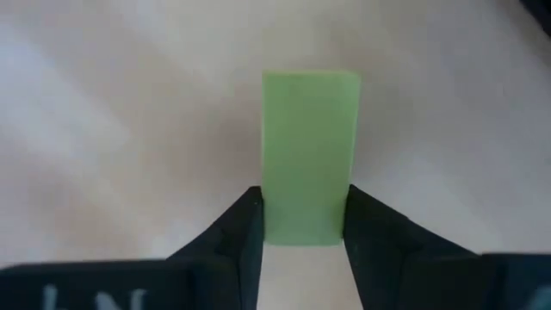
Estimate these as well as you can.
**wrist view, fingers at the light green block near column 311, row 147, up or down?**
Up

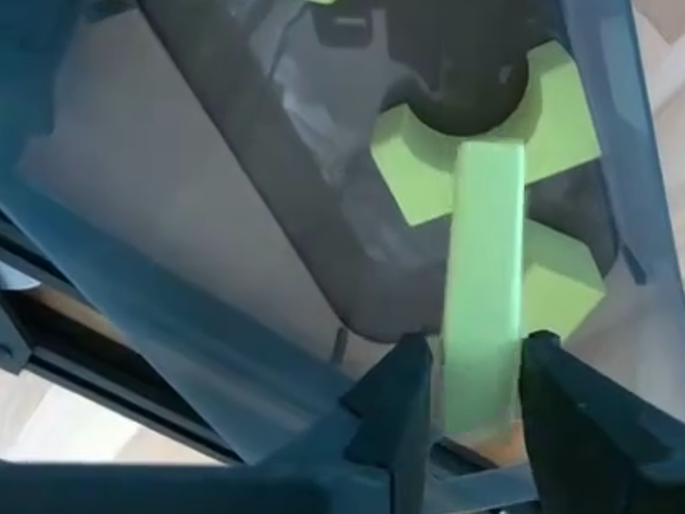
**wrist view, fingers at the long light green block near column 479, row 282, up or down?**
Up

